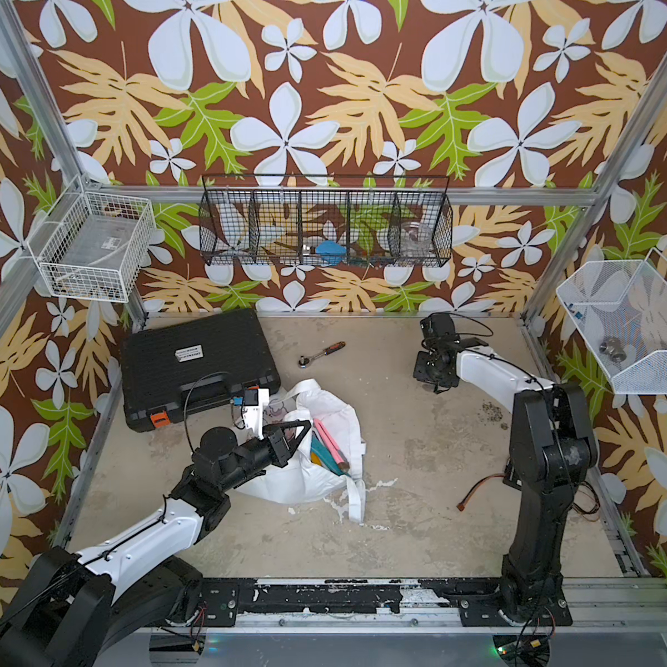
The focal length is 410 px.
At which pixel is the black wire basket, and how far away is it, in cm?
(258, 229), 100.7 cm
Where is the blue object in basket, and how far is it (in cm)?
(332, 252), 96.1 cm
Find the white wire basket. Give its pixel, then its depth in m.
(94, 244), 0.865 m
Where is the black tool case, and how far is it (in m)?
(170, 371), 0.996 m
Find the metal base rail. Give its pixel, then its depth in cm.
(256, 603), 76.7 cm
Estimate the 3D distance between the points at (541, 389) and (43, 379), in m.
0.90
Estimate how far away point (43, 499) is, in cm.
82.7
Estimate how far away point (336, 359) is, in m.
1.14
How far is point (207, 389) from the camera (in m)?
0.98
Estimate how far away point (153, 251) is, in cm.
109.8
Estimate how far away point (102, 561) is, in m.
0.46
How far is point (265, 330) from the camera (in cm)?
118.5
